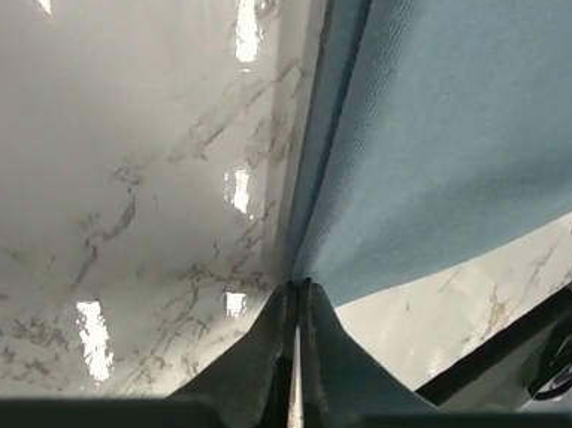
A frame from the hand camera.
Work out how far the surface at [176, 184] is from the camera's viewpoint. Around 11.3 centimeters.
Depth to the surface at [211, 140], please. Somewhere near 11.2 centimeters.
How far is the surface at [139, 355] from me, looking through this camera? The camera is 13.4 centimeters from the surface at [139, 355].
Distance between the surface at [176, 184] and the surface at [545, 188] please Straight line: 16.5 centimeters.
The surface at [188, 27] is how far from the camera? I'd say 9.6 centimeters.
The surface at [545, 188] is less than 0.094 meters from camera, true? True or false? False
